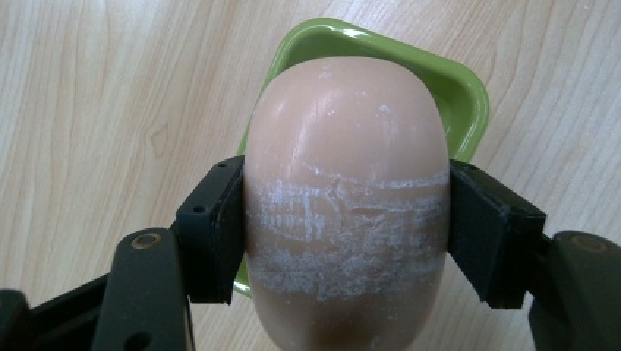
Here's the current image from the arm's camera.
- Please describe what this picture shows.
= A gripper with black fingers holds a smooth, rounded object with whitish scuff marks above a small dish on a light wood-grain surface.
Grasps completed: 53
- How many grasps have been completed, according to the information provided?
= 53 grasps
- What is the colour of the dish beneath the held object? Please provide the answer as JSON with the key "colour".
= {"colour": "green"}
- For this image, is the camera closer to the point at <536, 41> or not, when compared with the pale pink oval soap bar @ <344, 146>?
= no
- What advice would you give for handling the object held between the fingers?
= Grip it firmly but gently by its sides, as its smooth surface may slip.
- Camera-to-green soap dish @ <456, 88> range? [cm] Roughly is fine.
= 13
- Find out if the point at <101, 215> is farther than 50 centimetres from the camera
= no
